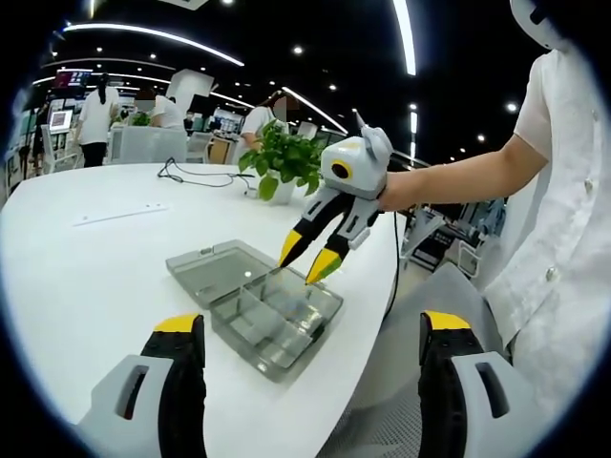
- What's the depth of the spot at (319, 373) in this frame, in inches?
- roughly 8.0 in
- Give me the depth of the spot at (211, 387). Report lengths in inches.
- roughly 5.5 in
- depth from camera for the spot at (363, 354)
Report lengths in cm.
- roughly 24.7 cm
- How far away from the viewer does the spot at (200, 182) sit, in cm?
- roughly 72.9 cm
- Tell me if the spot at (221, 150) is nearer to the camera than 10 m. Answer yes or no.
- yes
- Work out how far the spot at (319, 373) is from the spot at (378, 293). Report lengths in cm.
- roughly 26.2 cm
